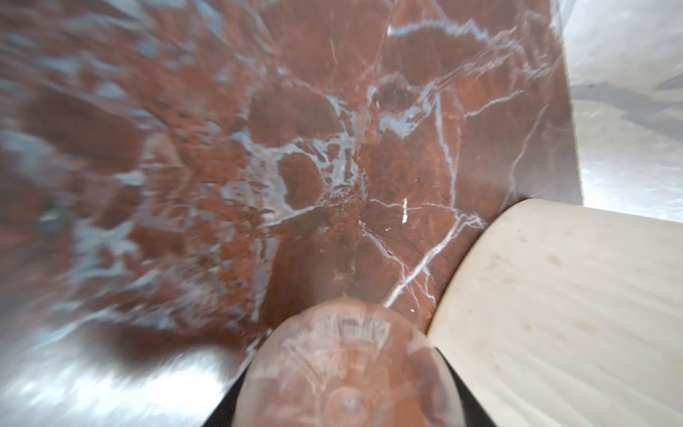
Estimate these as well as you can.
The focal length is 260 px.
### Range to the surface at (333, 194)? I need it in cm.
That's 10.3 cm.

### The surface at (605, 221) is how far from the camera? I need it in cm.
Estimated at 15.3 cm.

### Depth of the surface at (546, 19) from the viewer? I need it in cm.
Its depth is about 15.6 cm.

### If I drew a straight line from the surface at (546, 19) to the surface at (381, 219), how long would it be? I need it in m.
It's about 0.158 m.

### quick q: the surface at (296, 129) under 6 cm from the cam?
no

